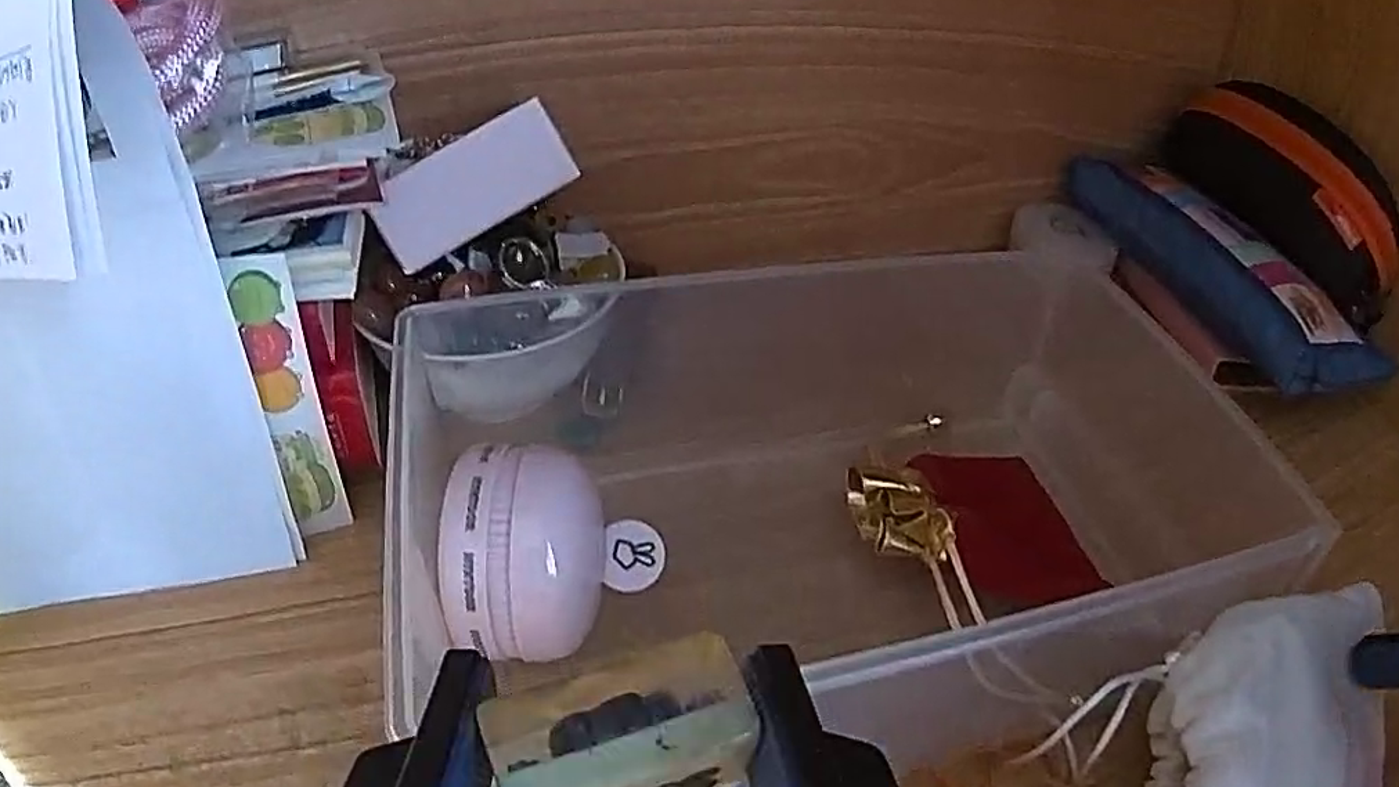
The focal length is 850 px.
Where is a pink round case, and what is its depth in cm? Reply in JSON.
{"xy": [520, 555], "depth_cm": 21.3}
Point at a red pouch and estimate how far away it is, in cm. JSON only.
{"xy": [1005, 520], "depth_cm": 26.4}
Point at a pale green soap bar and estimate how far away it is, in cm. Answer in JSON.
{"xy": [617, 755], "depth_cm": 10.1}
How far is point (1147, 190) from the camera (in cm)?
37.8
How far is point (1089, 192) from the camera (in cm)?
40.7
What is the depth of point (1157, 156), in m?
0.432
